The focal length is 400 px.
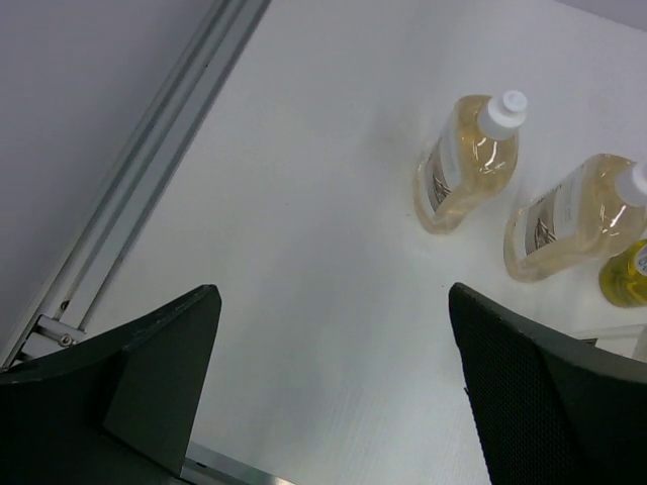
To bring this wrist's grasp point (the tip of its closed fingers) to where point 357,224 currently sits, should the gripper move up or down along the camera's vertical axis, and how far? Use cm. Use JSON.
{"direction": "up", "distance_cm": 4.0}

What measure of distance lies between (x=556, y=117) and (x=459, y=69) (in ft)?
0.461

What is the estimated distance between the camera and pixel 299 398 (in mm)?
396

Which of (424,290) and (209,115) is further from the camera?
(209,115)

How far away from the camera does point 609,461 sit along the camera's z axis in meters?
0.064

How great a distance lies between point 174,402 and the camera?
0.109m

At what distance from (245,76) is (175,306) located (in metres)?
0.450

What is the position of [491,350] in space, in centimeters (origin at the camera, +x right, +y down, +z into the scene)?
(4.5, 3.0, 10.9)

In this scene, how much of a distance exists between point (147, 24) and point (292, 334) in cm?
40.2

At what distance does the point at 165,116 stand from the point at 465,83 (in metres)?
0.388

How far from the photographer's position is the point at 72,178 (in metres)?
0.434

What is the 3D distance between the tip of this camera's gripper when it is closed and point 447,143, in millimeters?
245

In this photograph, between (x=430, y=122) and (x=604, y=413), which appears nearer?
(x=604, y=413)

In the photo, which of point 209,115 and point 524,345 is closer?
point 524,345

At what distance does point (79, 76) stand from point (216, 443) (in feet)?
1.296

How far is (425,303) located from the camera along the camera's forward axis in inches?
16.91

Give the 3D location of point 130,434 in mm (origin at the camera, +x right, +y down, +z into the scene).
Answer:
(-44, 43, 87)

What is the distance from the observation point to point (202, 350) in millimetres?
132

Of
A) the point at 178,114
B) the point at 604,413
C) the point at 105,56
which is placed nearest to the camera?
the point at 604,413

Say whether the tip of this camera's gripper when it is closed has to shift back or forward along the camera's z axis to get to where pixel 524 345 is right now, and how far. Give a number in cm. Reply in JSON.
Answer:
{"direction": "back", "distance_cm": 5.9}

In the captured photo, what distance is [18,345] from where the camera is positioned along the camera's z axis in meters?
0.412

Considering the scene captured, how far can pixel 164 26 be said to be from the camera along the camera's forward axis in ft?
1.614

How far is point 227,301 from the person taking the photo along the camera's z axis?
0.420 m

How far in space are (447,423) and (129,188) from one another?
438mm

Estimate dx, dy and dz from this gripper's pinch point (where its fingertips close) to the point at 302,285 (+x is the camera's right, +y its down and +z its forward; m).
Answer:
(-0.029, 0.027, 0.279)

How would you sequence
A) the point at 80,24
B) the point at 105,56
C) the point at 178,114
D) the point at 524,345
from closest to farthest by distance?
the point at 524,345 → the point at 80,24 → the point at 105,56 → the point at 178,114

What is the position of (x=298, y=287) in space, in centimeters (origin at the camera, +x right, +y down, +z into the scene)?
(-3.2, 4.8, 42.8)
